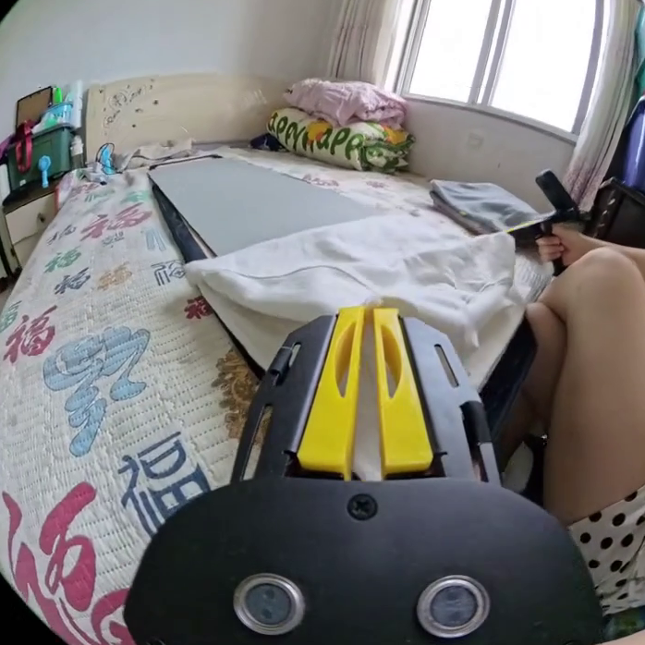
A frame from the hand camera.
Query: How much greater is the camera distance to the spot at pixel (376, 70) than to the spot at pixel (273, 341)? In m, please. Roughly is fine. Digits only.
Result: 1.27
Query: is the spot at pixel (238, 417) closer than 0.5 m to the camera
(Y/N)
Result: Y
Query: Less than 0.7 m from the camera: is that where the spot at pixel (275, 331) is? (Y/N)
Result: Y
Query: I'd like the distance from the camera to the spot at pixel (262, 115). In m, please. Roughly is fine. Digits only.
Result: 2.10
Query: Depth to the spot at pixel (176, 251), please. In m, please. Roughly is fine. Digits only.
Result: 0.53
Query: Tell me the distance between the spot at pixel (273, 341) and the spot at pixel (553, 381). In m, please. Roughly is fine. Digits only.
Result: 0.54
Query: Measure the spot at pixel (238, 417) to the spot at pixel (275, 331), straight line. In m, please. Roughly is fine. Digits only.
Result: 0.11
